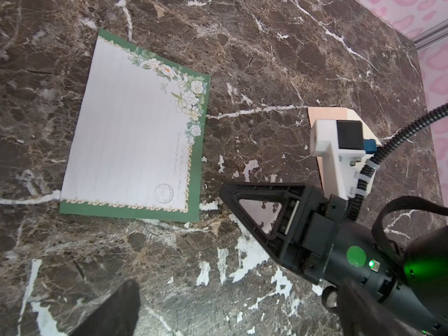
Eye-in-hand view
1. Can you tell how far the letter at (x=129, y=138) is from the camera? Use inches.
Approximately 9.6 inches.
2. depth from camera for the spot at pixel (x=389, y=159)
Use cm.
Approximately 48.5 centimetres.
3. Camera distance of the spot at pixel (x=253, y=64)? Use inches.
Approximately 13.2 inches.
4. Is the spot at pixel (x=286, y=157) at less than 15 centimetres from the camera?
No.
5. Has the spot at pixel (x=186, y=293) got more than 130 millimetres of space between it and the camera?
Yes.
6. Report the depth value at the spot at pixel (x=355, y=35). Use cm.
Approximately 49.1 centimetres.
